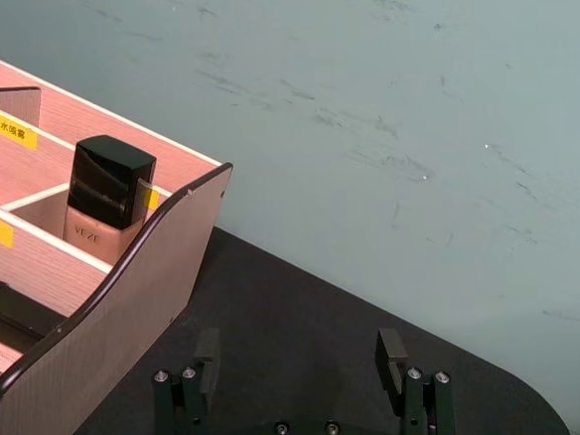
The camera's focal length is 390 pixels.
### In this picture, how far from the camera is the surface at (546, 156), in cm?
36.3 centimetres or so.

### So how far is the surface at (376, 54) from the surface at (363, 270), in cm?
About 23.1 centimetres apart.

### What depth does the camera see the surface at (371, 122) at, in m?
The camera is 0.394 metres from the surface at (371, 122).

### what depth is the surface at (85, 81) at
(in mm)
Somewhere near 467 millimetres.

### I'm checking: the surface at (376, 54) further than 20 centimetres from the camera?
yes

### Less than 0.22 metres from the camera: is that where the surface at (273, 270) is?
no

